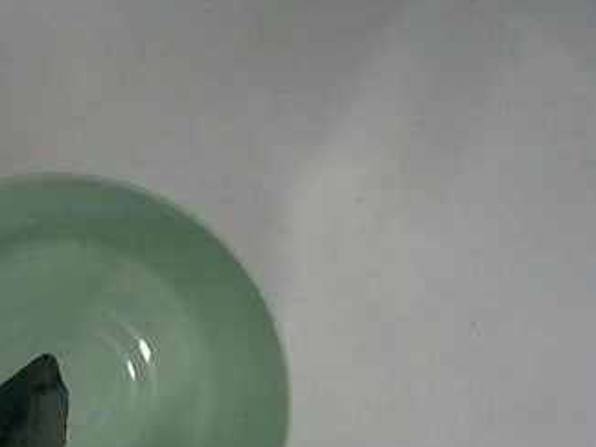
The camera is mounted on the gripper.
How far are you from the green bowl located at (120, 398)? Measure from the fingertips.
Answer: Approximately 14 cm
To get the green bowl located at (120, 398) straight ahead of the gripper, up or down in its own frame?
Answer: Down
